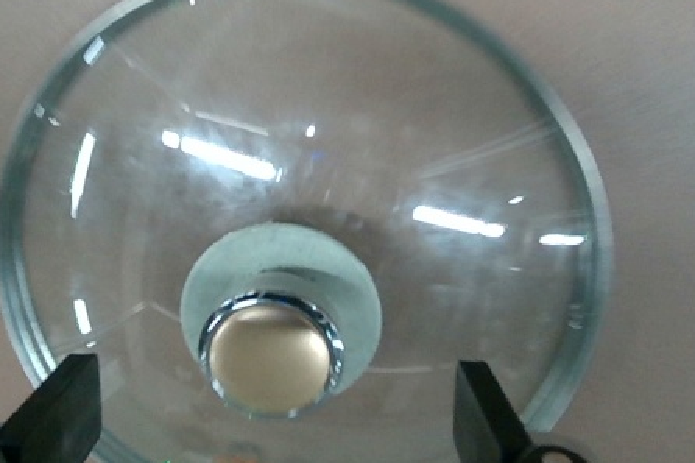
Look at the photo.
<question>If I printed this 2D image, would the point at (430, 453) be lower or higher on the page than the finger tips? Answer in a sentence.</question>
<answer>In the 2D image, the point at (430, 453) appears lower than the finger tips.</answer>
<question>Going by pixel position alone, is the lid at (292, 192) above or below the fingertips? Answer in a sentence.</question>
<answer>The lid at (292, 192) appears above the fingertips in the picture.</answer>
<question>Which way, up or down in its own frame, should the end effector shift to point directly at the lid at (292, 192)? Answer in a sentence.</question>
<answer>Move up.</answer>
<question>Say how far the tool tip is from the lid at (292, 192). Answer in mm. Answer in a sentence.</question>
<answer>It's 91 mm.</answer>
